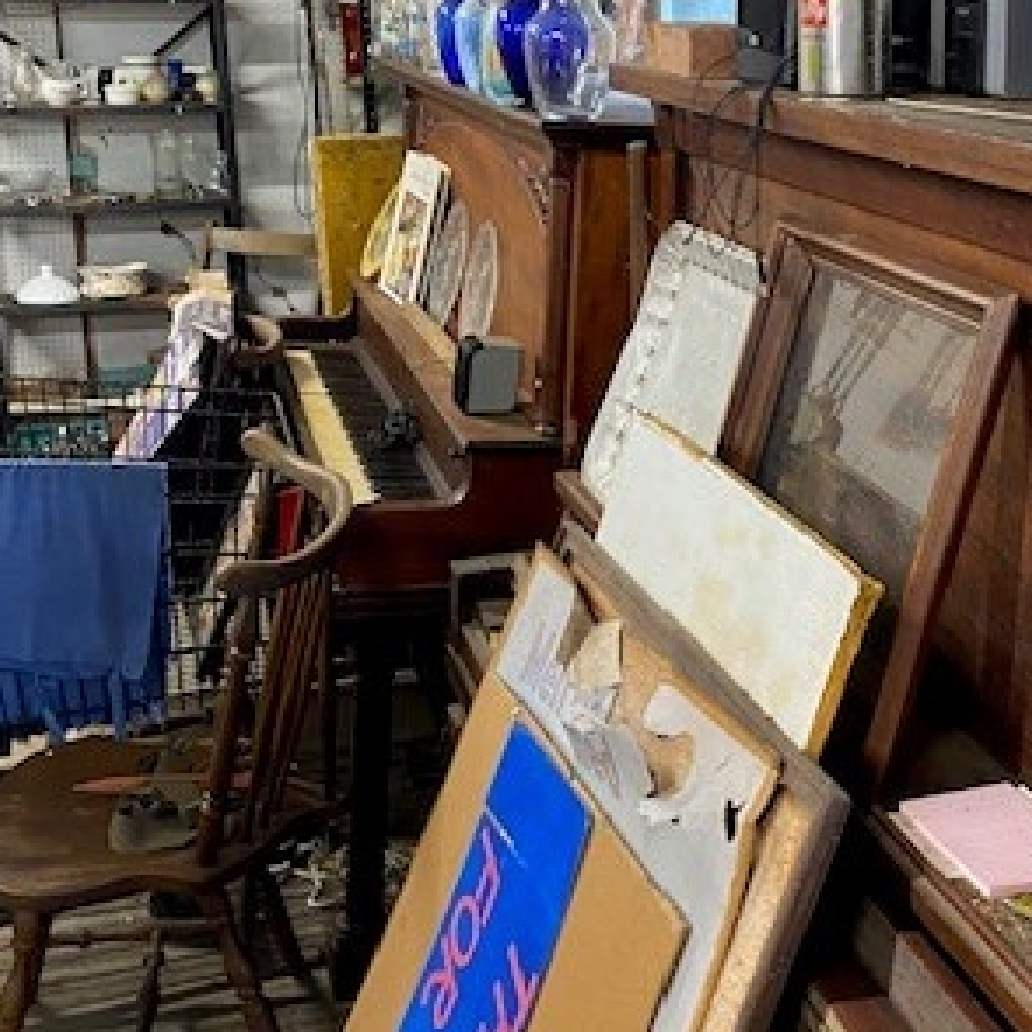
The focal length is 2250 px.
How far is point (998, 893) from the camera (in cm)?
154.6
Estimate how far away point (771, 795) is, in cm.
164.0
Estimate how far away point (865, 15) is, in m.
1.912
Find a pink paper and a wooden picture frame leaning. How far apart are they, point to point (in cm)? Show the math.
Pink paper: at (998, 837), depth ~ 161.2 cm
Wooden picture frame leaning: at (876, 435), depth ~ 186.3 cm
Gap across the image ~ 29.8 cm
Depth gap = 186.3 - 161.2 = 25.1 cm
Total distance = sqrt(gap across the image**2 + depth gap**2) = sqrt(29.8**2 + 25.1**2) = 39.0 cm
